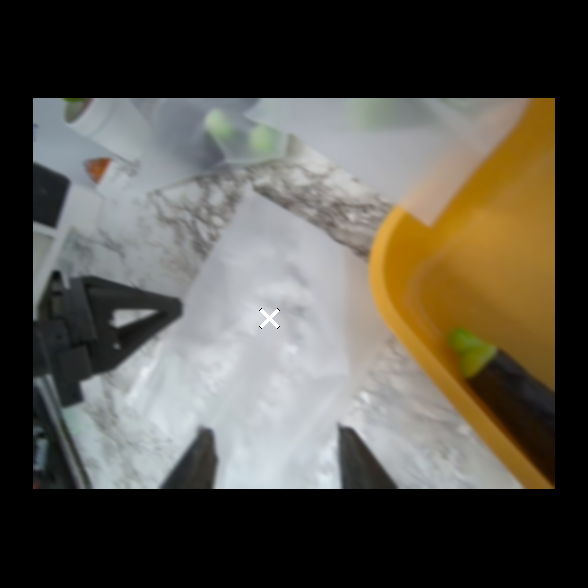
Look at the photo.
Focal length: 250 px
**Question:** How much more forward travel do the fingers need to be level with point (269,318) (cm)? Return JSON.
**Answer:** {"answer_cm": 14.9}

